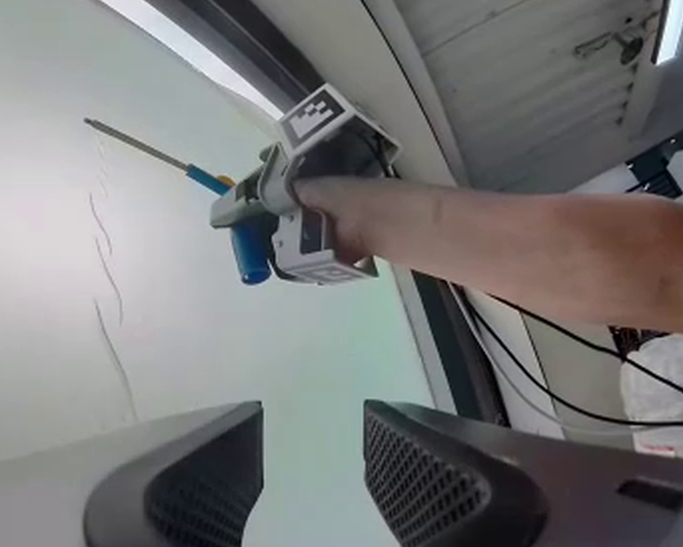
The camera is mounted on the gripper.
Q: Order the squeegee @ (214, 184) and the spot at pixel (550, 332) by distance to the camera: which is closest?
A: The squeegee @ (214, 184)
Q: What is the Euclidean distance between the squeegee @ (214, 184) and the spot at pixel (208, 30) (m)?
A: 0.81 metres
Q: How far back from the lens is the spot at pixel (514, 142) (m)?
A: 2.26 metres
